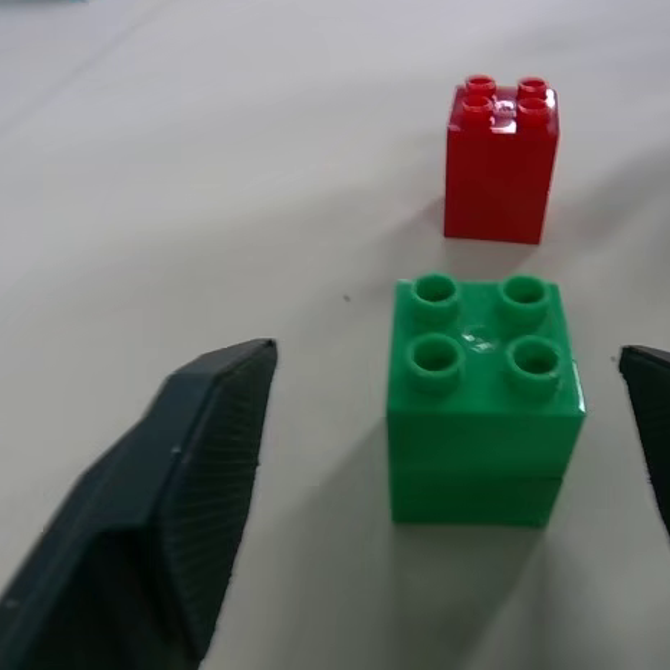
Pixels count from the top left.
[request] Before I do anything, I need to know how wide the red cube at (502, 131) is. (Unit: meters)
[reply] 0.031 meters
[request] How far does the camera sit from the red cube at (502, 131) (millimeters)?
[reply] 162 millimeters
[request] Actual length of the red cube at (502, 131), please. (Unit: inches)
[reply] 1.9 inches
